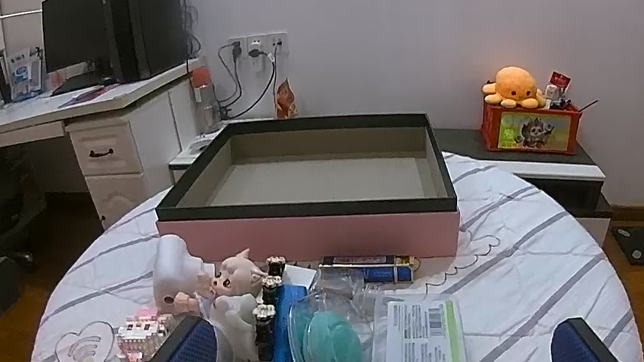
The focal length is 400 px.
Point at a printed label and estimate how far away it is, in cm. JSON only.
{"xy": [422, 345], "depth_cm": 23.9}
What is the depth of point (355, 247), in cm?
35.6
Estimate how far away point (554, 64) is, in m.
1.365
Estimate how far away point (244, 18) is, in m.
1.371
